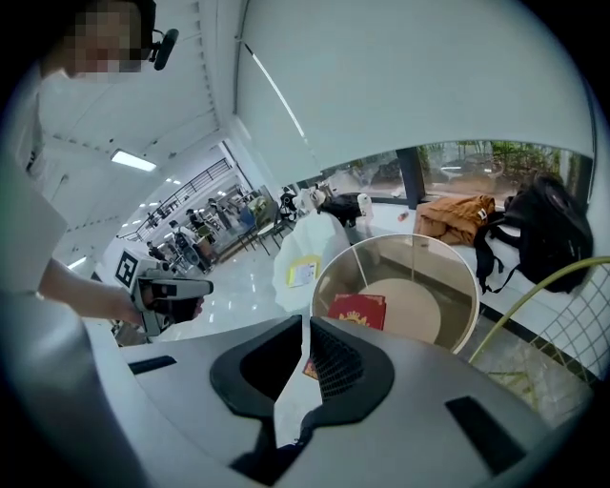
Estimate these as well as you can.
Distance of the book @ (358, 309) from the lens?

About 0.396 metres.

